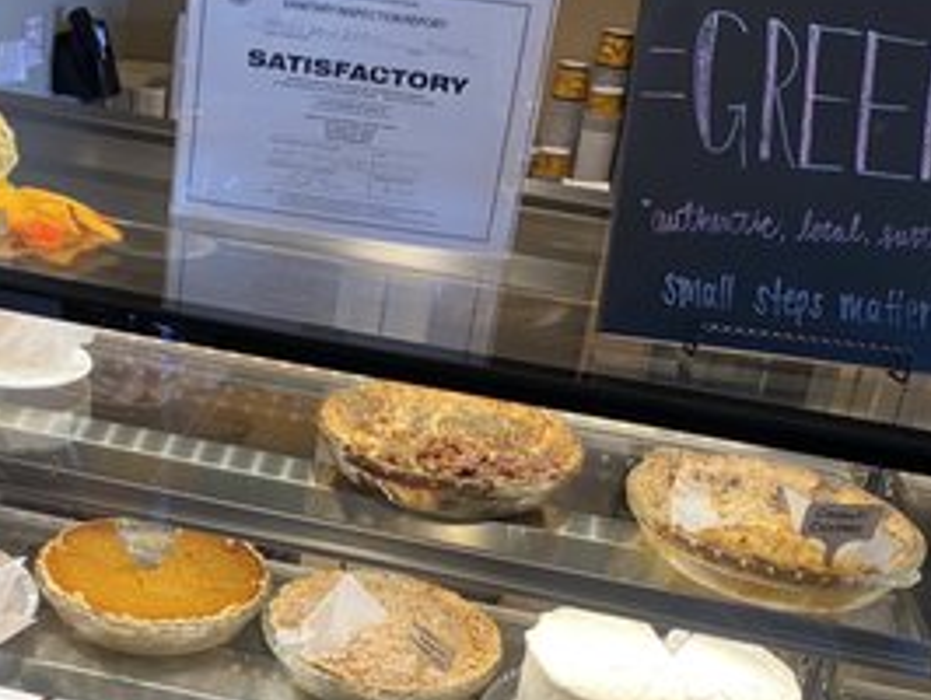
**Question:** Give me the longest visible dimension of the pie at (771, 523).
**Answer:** 24 cm.

